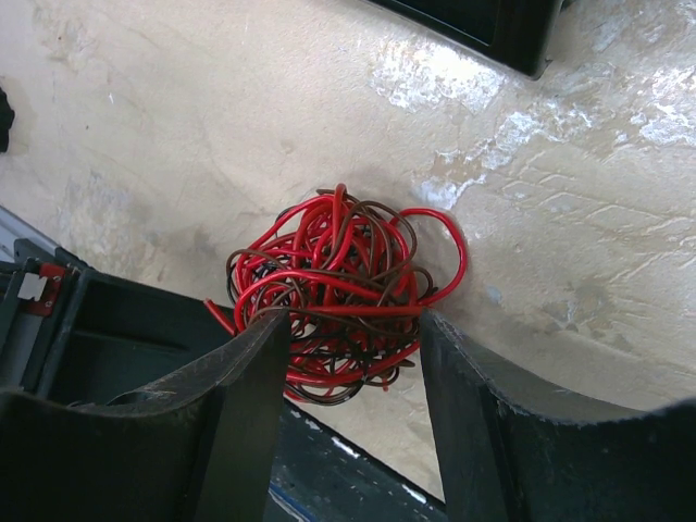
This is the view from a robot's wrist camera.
Q1. Does the spot at (179, 190) fall at a range of less than 22 centimetres from the camera? Return a boolean.
A1. false

Q2. Does the spot at (420, 255) fall at a range of less than 10 centimetres from the camera? Return a boolean.
A2. false

Q3. Does the spot at (339, 222) fall at a range of less than 30 centimetres from the camera? Return a boolean.
A3. true

